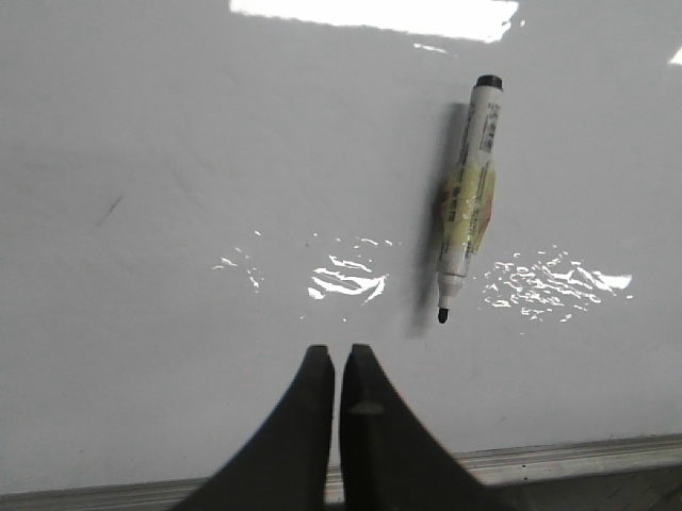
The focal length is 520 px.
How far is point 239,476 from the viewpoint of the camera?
0.219ft

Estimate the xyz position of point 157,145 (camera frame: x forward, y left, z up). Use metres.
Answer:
(0.238, 0.083, 0.040)

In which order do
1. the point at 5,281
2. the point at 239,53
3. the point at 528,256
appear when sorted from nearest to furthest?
the point at 5,281 → the point at 239,53 → the point at 528,256

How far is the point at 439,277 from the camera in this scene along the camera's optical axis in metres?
0.271

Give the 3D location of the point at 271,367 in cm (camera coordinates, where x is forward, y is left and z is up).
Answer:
(25.3, 3.4, -6.4)

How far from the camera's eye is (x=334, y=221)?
26.2 centimetres

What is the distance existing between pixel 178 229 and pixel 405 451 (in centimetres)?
18.9

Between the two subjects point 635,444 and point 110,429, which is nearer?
point 110,429

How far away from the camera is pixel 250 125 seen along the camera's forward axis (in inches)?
9.85

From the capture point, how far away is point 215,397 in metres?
0.245

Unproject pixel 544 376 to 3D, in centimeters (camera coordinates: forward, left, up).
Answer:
(29.6, -11.3, -8.0)

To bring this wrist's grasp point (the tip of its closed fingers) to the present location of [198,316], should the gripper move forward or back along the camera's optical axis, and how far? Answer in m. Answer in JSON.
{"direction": "forward", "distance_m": 0.127}

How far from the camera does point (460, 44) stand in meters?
0.281

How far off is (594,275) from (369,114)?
0.162m

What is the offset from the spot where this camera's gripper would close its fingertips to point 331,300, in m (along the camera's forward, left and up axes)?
(0.145, 0.004, 0.000)

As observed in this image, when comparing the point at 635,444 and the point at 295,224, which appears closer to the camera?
the point at 295,224

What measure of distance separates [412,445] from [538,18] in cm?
28.1

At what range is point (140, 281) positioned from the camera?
0.236 m

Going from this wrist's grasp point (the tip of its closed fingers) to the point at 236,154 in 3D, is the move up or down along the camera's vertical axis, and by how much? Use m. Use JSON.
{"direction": "up", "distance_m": 0.071}

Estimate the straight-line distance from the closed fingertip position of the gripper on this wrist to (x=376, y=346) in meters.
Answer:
0.155

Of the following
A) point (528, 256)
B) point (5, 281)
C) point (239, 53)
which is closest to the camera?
point (5, 281)

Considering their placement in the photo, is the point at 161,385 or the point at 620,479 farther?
the point at 620,479

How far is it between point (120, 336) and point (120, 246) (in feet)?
0.131

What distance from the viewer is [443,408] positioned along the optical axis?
0.278 m

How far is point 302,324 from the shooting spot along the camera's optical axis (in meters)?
0.258

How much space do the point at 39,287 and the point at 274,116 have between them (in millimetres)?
127

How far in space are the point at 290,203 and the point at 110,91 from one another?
93mm
